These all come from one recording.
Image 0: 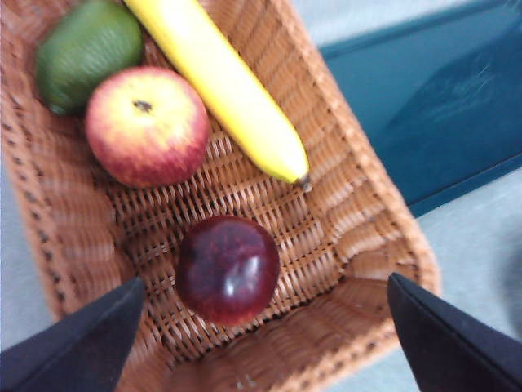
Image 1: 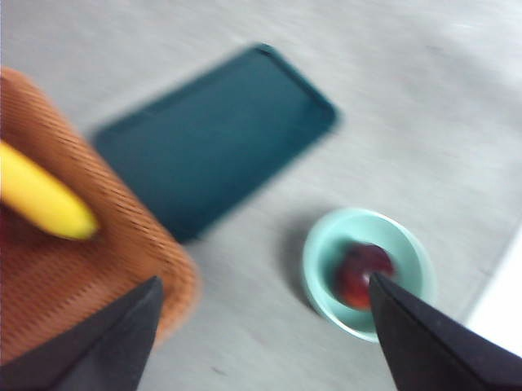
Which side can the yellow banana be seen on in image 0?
Left
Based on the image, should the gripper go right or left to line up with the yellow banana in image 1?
Left
